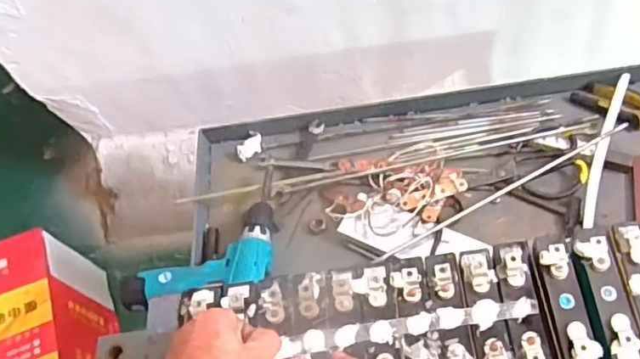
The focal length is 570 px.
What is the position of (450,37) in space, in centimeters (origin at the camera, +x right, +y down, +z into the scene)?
(32.7, -35.1, 141.6)

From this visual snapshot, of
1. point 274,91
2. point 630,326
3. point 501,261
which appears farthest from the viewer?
point 274,91

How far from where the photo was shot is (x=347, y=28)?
1409 millimetres

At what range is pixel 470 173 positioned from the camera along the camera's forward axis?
0.894 m

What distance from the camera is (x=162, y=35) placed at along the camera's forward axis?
1.426m

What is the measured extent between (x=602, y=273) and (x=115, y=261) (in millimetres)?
1557

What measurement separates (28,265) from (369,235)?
0.992 m

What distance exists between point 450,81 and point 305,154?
26.65 inches

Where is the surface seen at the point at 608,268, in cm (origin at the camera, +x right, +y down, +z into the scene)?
(26.6, 8.1, 48.5)

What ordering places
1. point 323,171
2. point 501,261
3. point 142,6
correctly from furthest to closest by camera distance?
point 142,6 > point 323,171 > point 501,261

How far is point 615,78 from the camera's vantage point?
912 millimetres

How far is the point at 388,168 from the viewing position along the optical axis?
92.7 centimetres

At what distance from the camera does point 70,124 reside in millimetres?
1719

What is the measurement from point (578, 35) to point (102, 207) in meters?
1.455

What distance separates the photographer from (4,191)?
213.0 cm

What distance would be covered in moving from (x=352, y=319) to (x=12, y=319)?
1.147 metres

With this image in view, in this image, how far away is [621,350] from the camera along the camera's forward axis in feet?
1.459

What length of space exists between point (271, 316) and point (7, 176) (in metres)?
1.891

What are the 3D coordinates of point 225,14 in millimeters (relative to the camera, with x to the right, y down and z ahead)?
(-199, -363, 1369)

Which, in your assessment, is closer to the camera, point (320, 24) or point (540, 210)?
point (540, 210)

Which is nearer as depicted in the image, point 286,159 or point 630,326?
point 630,326

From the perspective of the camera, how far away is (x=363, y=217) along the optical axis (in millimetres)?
871

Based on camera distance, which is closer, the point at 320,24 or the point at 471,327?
the point at 471,327
